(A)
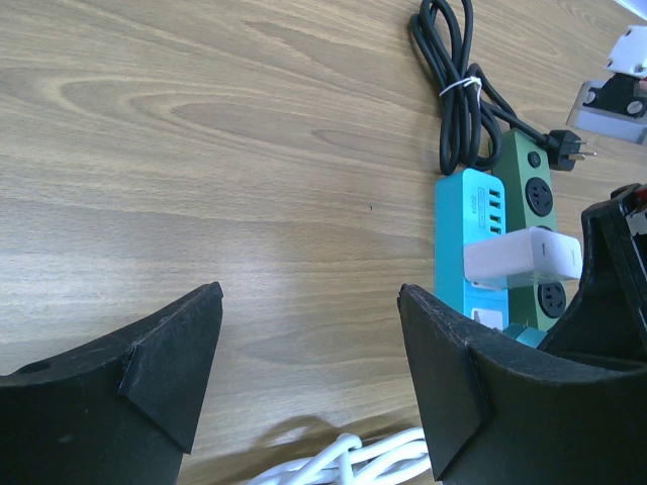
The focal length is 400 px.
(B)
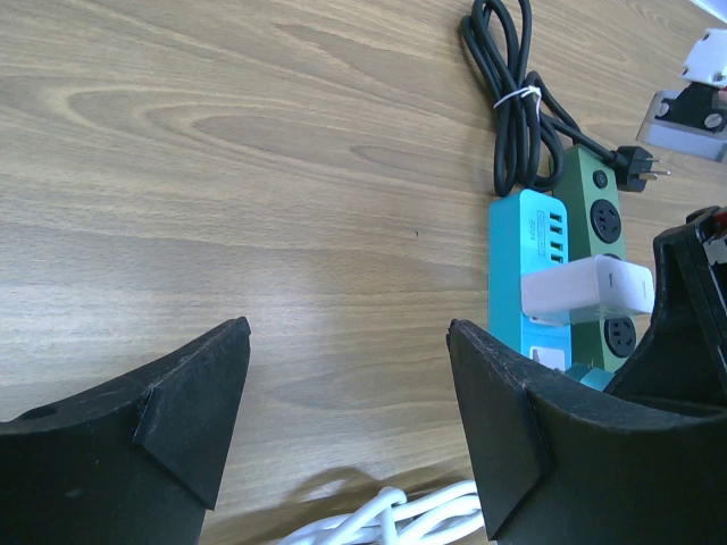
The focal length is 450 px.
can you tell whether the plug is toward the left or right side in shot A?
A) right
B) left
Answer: A)
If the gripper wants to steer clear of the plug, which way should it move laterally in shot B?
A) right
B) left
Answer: B)
